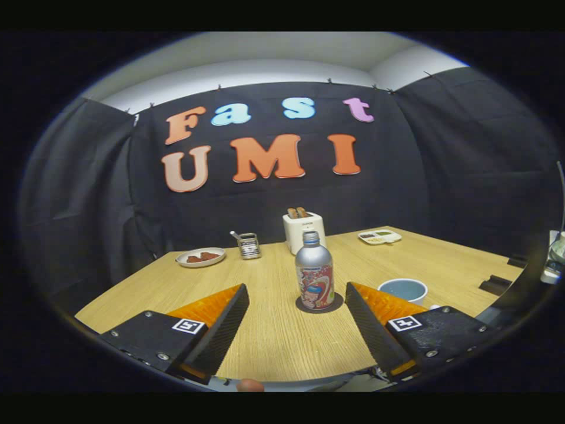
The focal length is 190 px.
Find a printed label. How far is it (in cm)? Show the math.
Position in the image: (313, 272)
Edge pixels: (299, 288), (333, 285)
Size in pixels = √((333 - 299)² + (288 - 285)²) = 34 px
Actual size ≈ 6.0 cm
Depth = focal length × actual size / size in pixels = 190 × 6.0 / 34 = 33.5 cm
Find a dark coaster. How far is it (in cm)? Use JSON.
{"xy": [337, 303], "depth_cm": 33.6}
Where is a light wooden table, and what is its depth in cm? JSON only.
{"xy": [273, 347], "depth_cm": 23.4}
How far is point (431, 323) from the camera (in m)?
0.062
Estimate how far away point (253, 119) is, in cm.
84.0
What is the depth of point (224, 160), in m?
0.872
